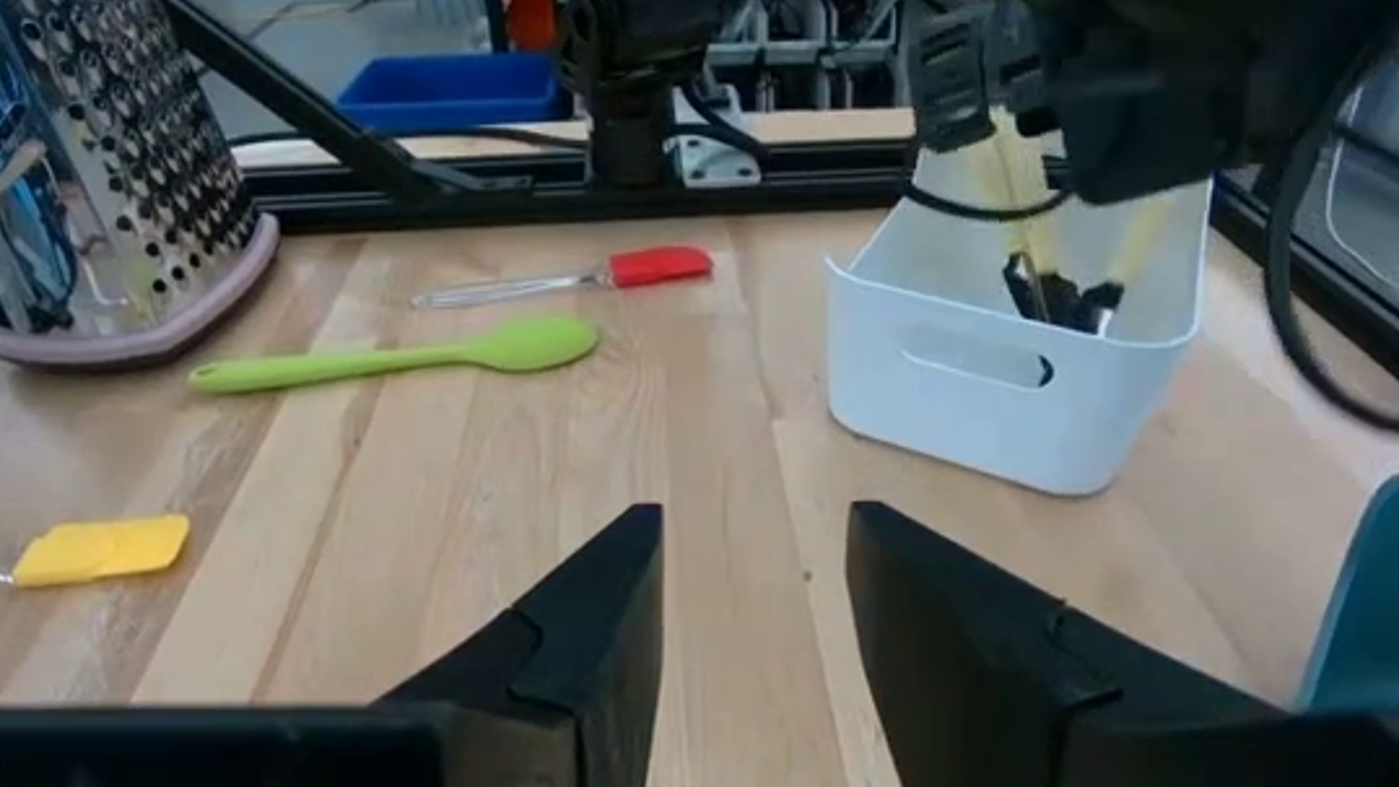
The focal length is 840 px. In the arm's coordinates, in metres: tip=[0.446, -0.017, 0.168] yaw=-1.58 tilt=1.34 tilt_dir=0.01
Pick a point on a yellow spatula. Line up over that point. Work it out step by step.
Yellow spatula: at (81, 554)
Where the gripper would land: below the image
Gap right in the image ≈ -0.250 m
Gap up in the image ≈ 0.155 m
Image right, in the arm's axes = (cos(yaw), sin(yaw)) = (cos(-1.58), sin(-1.58)) = (-0.009, -1.000)
Image up, in the arm's axes = (-sin(yaw), cos(yaw)) = (1.000, -0.009)
Move = gap right * image right + gap up * image up = -0.250 * (-0.009, -1.000) + 0.155 * (1.000, -0.009) = (0.157, 0.249) m
Goal = tip + move = (0.446, -0.017) + (0.157, 0.249) = (0.603, 0.232) m
Distance to move = sqrt(0.157^2 + 0.249^2) = 0.294 m
Lined up to begin with (within 0.02 m)? 0.294 >= 0.02, so no
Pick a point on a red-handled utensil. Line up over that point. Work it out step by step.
Red-handled utensil: at (642, 268)
Where the gripper would land: below the image
Gap right in the image ≈ -0.036 m
Gap up in the image ≈ 0.365 m
Image right, in the arm's axes = (cos(yaw), sin(yaw)) = (cos(-1.58), sin(-1.58)) = (-0.009, -1.000)
Image up, in the arm's axes = (-sin(yaw), cos(yaw)) = (1.000, -0.009)
Move = gap right * image right + gap up * image up = -0.036 * (-0.009, -1.000) + 0.365 * (1.000, -0.009) = (0.365, 0.033) m
Goal = tip + move = (0.446, -0.017) + (0.365, 0.033) = (0.811, 0.016) m
Distance to move = sqrt(0.365^2 + 0.033^2) = 0.366 m
Lined up to begin with (within 0.02 m)? 0.366 >= 0.02, so no
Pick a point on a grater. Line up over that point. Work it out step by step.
Grater: at (110, 232)
Where the gripper would land: below the image
Gap right in the image ≈ -0.286 m
Gap up in the image ≈ 0.292 m
Image right, in the arm's axes = (cos(yaw), sin(yaw)) = (cos(-1.58), sin(-1.58)) = (-0.009, -1.000)
Image up, in the arm's axes = (-sin(yaw), cos(yaw)) = (1.000, -0.009)
Move = gap right * image right + gap up * image up = -0.286 * (-0.009, -1.000) + 0.292 * (1.000, -0.009) = (0.295, 0.283) m
Goal = tip + move = (0.446, -0.017) + (0.295, 0.283) = (0.741, 0.266) m
Distance to move = sqrt(0.295^2 + 0.283^2) = 0.409 m
Lined up to begin with (within 0.02 m)? 0.409 >= 0.02, so no
